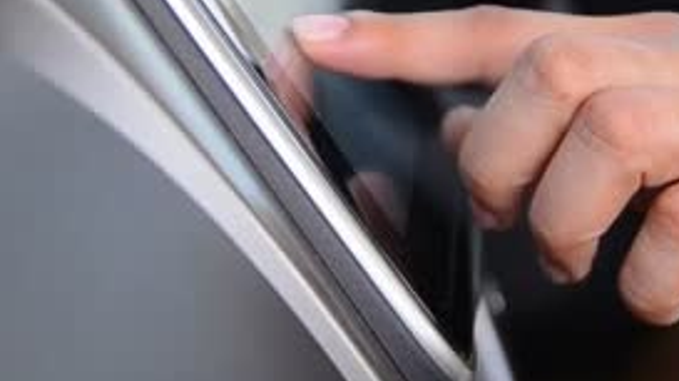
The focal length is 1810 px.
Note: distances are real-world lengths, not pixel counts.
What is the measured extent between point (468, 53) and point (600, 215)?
70mm

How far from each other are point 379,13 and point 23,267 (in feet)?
0.47

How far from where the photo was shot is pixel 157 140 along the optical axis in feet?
1.34

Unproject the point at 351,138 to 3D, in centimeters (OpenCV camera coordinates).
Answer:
(0, -1, 49)

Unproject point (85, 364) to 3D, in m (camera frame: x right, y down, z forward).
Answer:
(-0.06, 0.04, 0.44)

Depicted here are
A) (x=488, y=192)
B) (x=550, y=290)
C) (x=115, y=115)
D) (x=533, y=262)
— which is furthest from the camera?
(x=550, y=290)

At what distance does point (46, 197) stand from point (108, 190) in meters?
0.02

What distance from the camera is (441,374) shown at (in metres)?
0.44

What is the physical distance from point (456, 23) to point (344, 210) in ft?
0.30

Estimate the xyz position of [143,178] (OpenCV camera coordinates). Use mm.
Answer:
(-45, -3, 414)

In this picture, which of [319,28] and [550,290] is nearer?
[319,28]

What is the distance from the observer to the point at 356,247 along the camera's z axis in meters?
0.43

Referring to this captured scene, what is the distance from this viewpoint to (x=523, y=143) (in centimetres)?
46

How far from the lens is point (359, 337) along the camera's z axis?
1.40ft

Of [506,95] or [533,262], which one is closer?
[506,95]

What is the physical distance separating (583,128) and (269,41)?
83 mm

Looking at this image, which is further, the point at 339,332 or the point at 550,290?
the point at 550,290

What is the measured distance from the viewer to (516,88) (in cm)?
46

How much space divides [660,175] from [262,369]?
0.11 metres

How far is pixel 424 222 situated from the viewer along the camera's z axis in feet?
1.71

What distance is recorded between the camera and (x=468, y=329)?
496 mm

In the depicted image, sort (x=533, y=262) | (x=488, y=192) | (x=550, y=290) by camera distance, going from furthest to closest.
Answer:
1. (x=550, y=290)
2. (x=533, y=262)
3. (x=488, y=192)

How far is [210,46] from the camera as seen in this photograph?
42 cm
